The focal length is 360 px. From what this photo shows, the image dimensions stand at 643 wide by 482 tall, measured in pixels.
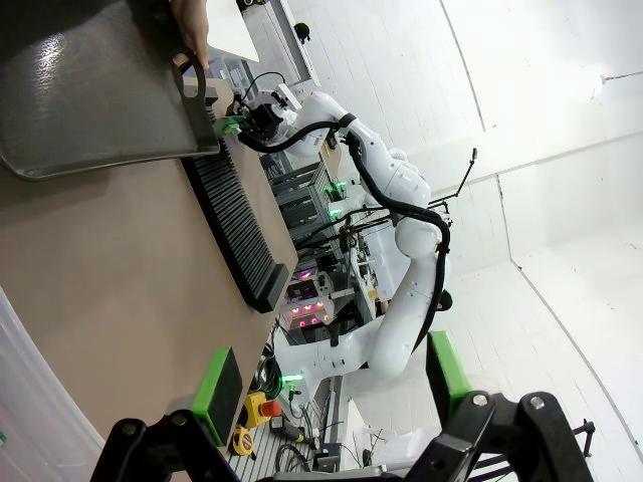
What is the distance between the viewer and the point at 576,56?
3.176 metres

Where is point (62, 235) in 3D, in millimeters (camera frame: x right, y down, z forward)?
(-284, -12, 331)

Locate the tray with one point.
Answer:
(91, 81)

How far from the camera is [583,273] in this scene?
141.43 inches

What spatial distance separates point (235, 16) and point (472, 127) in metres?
3.405

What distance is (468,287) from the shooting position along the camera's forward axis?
447.8 centimetres

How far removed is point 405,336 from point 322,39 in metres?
3.702

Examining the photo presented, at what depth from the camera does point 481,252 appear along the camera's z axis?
180.15 inches

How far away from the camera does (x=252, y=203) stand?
89.9cm

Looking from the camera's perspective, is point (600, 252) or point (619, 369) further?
point (600, 252)

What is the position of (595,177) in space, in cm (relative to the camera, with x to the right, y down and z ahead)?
(364.7, -92.0, 381.8)

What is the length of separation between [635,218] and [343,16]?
481.0cm

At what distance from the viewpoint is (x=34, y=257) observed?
28.6 centimetres

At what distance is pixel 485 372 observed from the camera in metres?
3.146

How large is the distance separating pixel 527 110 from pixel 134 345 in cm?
454.9

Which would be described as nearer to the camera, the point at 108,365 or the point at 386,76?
the point at 108,365

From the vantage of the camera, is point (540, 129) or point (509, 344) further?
point (540, 129)

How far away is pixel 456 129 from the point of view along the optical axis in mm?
3889
